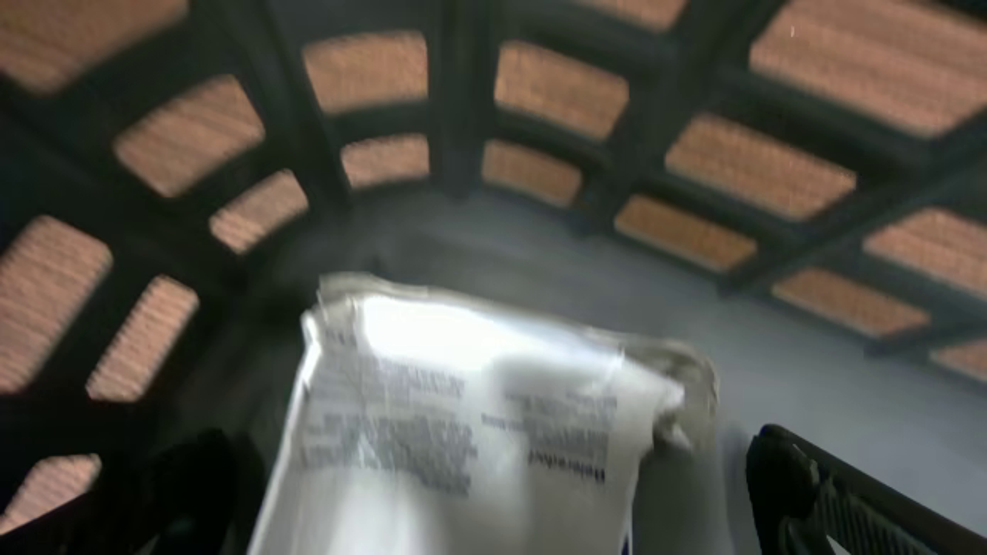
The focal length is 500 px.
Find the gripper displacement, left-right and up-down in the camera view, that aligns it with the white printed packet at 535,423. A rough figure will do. 9 mm to the right, then 6 mm up
